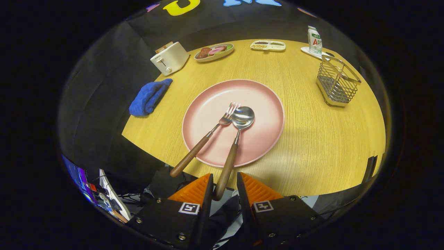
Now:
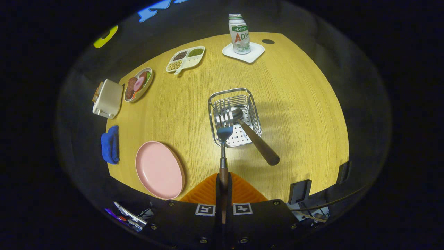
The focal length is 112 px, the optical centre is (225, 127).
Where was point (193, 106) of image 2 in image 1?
[287, 72]
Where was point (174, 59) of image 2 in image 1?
[256, 43]
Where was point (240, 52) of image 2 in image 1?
[315, 53]
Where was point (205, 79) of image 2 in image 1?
[292, 60]
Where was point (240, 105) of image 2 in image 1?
[329, 77]
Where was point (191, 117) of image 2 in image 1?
[287, 78]
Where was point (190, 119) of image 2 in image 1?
[286, 80]
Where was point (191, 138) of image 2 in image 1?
[288, 92]
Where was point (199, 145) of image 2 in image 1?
[298, 100]
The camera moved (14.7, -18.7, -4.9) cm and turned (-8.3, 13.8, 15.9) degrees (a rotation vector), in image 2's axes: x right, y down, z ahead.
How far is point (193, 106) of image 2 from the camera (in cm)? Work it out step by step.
In image 1: (287, 72)
Lens distortion: too large to triangulate
Depth ≈ 29.6 cm
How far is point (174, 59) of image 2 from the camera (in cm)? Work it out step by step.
In image 1: (256, 43)
Lens distortion: too large to triangulate
Depth ≈ 35.1 cm
